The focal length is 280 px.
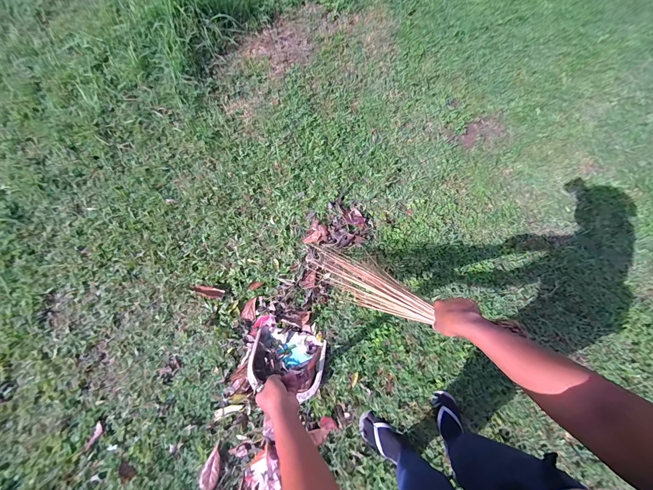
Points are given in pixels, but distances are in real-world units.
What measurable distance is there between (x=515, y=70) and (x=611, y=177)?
0.764 m

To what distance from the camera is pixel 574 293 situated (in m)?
1.184

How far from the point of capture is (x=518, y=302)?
1.180 m

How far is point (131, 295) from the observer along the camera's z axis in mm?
1228

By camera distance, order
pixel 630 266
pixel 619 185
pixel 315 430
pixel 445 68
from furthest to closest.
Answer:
pixel 445 68 → pixel 619 185 → pixel 630 266 → pixel 315 430

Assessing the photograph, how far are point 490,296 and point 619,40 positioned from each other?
5.685ft

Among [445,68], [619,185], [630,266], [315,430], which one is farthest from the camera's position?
[445,68]

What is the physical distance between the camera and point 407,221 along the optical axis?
52.60 inches

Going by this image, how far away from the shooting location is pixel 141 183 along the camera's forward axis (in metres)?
1.371

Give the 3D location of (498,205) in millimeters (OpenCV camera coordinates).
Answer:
(820, -189, 1350)

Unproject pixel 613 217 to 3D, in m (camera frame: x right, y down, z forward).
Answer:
(1.322, -0.128, 1.304)

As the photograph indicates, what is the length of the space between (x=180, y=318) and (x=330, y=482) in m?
1.026

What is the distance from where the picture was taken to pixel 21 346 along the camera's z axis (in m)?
1.121

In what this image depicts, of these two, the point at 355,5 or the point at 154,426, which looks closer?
the point at 154,426

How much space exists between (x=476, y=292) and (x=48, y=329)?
177.1cm

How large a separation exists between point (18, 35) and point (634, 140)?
3250 millimetres

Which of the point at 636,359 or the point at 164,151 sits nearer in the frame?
the point at 636,359

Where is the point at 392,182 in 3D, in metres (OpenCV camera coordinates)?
(0.327, -0.312, 1.408)

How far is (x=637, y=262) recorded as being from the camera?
3.938 ft

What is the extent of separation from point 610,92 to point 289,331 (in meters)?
2.032

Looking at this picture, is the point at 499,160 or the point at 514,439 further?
the point at 499,160

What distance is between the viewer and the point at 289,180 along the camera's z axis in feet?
4.688

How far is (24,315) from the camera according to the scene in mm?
1164
